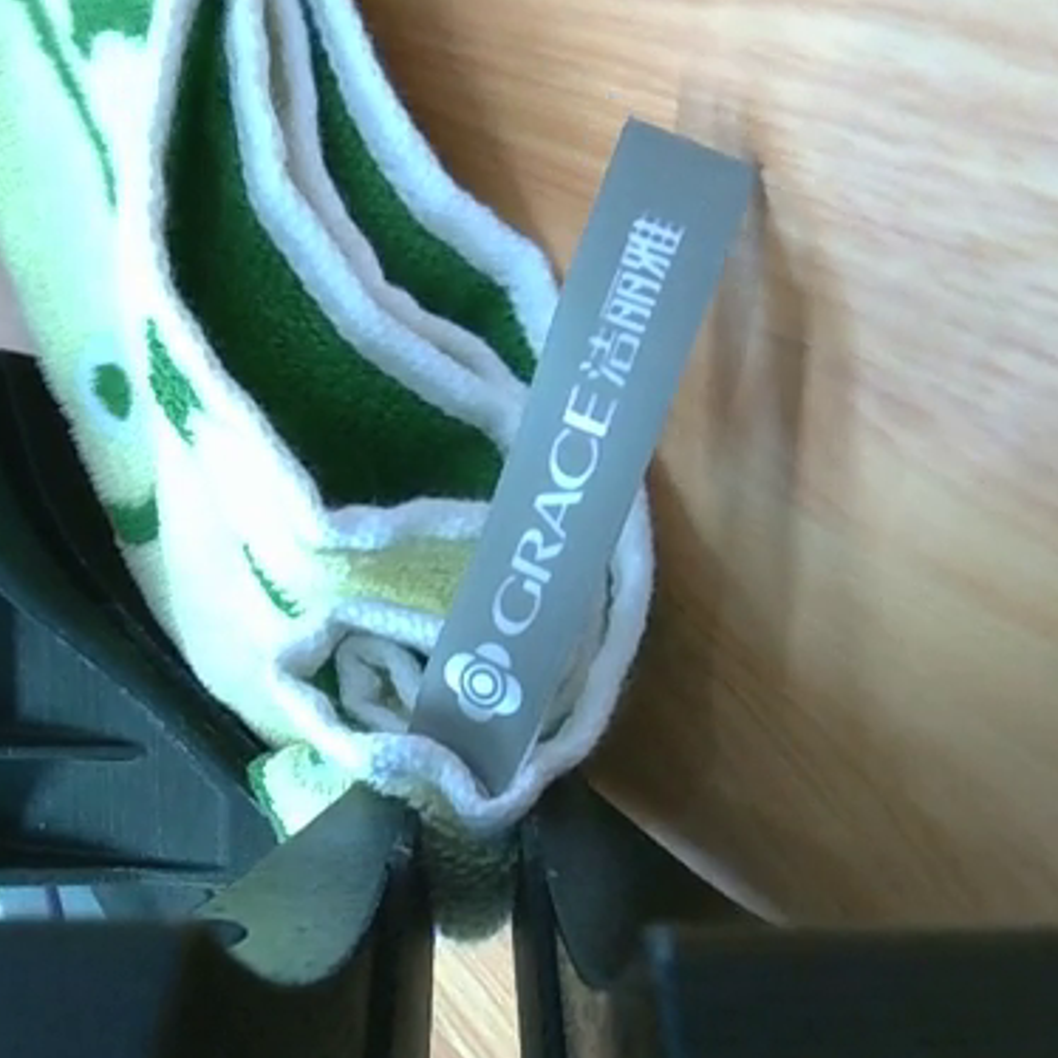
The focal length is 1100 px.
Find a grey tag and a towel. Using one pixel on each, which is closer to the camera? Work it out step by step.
Grey tag: at (671, 207), depth ≈ 9.3 cm
Towel: at (287, 326), depth ≈ 11.9 cm
Depths: 9.3 < 11.9
Closer: grey tag
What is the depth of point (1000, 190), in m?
0.08
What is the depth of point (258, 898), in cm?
8.6
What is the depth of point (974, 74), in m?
0.08
